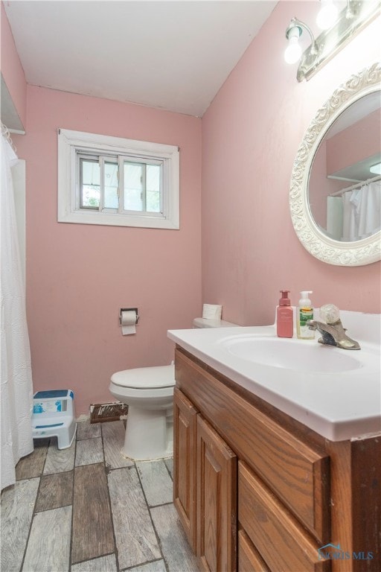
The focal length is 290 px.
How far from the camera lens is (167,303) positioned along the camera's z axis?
232cm

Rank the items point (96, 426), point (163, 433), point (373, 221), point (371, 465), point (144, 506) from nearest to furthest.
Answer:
point (371, 465)
point (373, 221)
point (144, 506)
point (163, 433)
point (96, 426)

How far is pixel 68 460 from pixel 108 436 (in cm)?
31

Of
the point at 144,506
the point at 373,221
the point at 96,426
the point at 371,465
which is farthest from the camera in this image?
the point at 96,426

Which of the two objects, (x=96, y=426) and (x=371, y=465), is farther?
(x=96, y=426)

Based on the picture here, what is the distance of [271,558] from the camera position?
54 centimetres

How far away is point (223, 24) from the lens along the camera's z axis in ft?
5.03

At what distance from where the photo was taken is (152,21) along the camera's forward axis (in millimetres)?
1508

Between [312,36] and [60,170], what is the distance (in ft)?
5.52

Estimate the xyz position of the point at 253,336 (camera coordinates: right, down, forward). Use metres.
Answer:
(0.24, 0.19, 1.11)

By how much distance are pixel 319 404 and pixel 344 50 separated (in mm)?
1217

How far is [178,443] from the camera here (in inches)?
43.8

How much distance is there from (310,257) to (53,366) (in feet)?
6.04

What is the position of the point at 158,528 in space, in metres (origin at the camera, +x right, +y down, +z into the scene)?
(-0.13, 0.99, 1.17)

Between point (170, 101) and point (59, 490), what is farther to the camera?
point (170, 101)

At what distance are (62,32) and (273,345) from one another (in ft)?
6.51

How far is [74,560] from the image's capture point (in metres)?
1.03

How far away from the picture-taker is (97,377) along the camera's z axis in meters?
2.15

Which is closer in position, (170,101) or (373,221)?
(373,221)

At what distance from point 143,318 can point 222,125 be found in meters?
1.51

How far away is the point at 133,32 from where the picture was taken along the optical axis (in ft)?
5.18

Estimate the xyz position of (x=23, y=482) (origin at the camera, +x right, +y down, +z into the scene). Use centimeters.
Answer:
(-84, 99, 144)

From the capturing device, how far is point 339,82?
104 centimetres
